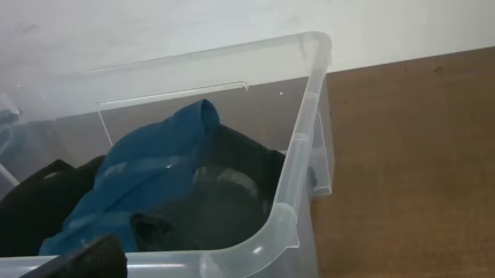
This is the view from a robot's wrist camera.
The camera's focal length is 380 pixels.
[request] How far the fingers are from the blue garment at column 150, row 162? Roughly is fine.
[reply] 11 inches
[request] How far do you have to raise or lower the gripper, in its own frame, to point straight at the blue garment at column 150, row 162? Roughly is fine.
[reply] Down: 4 inches
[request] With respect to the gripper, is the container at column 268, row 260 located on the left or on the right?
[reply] Left
